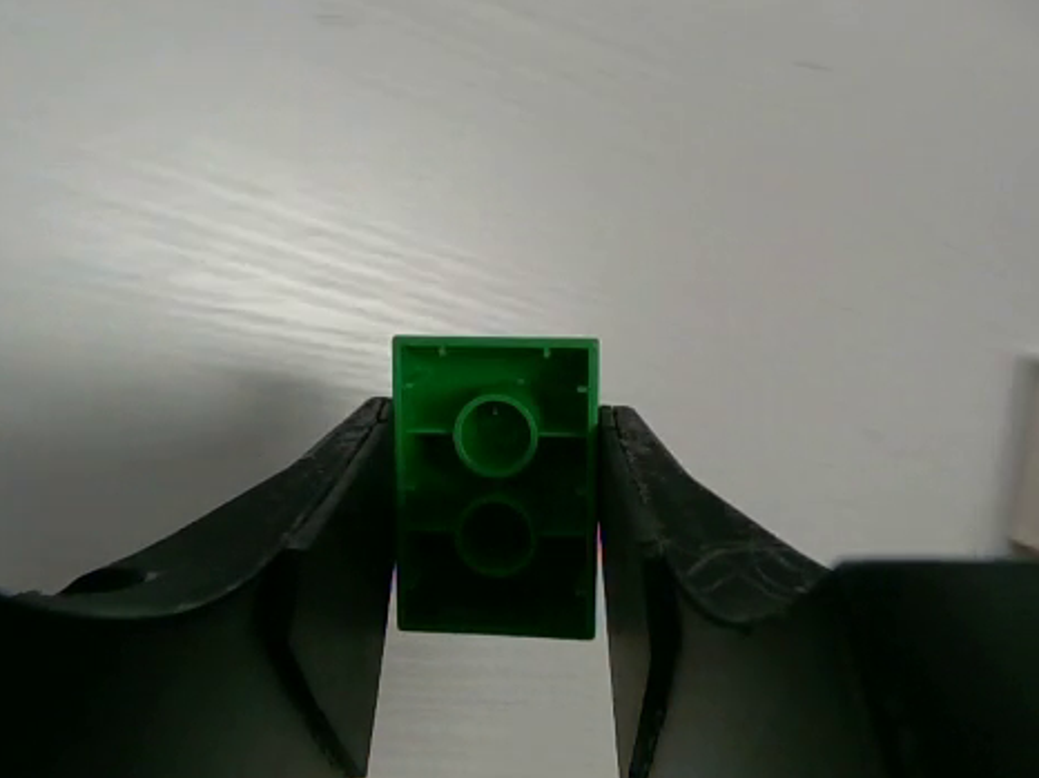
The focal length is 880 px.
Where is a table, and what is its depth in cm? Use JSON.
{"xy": [170, 117], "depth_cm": 21.0}
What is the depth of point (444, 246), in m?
0.239
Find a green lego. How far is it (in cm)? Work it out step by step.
Position in the image: (496, 491)
Endpoints: (496, 339), (496, 634)
Size in pixels = 634 - 339 = 295 px
True size ~ 4.4 cm
Depth = focal length * true size / size in pixels = 880 * 4.4 / 295 = 13.1 cm
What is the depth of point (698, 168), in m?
0.274
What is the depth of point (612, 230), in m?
0.261
